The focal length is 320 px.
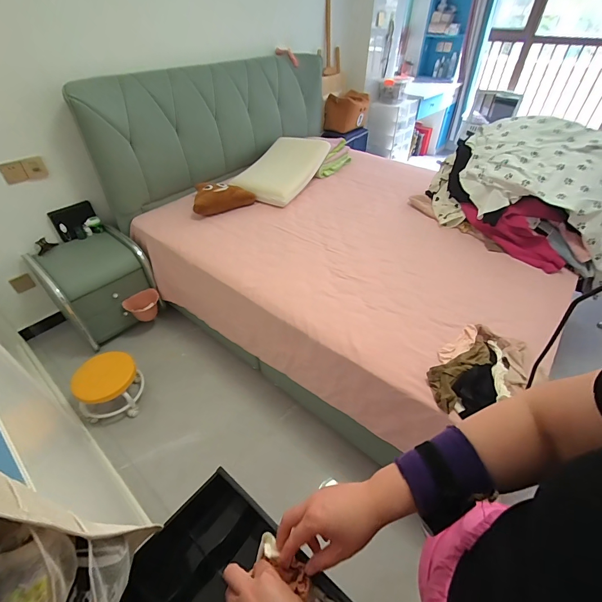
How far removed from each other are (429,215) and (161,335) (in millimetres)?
1676

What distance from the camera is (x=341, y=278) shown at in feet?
4.557

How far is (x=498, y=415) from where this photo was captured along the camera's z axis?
1.234 ft

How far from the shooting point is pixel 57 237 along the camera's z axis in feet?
5.747

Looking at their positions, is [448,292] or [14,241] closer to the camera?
[448,292]

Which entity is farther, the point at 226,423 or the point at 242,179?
the point at 242,179

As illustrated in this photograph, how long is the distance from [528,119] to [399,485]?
1792mm

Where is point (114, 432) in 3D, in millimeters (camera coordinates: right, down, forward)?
(-847, 597, 1466)

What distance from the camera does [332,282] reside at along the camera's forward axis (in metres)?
1.377

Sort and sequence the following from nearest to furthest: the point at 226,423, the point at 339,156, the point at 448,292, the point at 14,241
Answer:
the point at 448,292, the point at 226,423, the point at 14,241, the point at 339,156

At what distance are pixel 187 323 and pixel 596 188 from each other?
2.073 metres

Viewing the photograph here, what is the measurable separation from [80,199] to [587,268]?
8.121ft

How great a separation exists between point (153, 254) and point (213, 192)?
49.8 cm

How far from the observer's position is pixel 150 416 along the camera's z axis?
1.529 meters

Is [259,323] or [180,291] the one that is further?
[180,291]

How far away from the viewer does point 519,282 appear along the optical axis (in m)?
1.383

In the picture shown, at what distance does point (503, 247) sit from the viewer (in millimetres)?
1488

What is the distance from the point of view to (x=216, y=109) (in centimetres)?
207.0

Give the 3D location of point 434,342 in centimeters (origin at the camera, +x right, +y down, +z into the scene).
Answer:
(46.0, 14.4, 111.2)

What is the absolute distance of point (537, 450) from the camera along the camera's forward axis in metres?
0.350

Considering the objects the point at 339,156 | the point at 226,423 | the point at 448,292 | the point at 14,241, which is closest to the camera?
the point at 448,292

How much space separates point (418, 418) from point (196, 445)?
94.9 cm

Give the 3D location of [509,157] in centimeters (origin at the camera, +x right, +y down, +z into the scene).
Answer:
(93.1, -63.9, 144.1)
